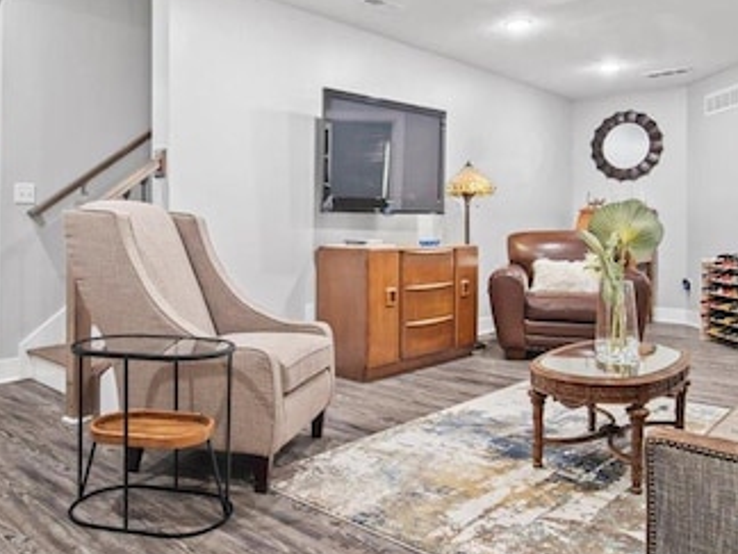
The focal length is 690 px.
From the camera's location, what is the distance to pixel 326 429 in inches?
124

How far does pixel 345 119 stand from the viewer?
172 inches

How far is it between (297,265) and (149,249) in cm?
168

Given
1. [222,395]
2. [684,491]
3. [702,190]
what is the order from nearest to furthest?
1. [684,491]
2. [222,395]
3. [702,190]

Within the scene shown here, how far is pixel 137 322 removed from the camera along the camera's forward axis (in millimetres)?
2502

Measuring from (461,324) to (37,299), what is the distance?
2.76 metres

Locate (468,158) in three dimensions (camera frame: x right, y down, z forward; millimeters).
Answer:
(826, -1009, 5723)

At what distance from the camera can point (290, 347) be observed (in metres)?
2.62

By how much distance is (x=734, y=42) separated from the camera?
497 cm

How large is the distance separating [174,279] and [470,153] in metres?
3.54

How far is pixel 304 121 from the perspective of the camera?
4.30m

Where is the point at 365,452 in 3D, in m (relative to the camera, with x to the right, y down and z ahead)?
(-0.02, 0.69, 2.82)

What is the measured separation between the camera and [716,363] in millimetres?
4745

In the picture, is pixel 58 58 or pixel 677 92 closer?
pixel 58 58

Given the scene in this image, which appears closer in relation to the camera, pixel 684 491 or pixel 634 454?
pixel 684 491

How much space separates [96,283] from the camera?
100 inches

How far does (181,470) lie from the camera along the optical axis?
104 inches

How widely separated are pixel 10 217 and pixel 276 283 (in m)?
1.66

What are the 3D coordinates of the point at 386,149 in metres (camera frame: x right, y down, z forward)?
(0.11, -0.88, 4.64)

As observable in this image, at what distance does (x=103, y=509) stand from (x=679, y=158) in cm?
609

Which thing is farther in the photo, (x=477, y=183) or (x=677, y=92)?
(x=677, y=92)

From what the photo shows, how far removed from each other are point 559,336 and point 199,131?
2.64 meters

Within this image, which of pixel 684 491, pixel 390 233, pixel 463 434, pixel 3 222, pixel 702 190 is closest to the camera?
pixel 684 491
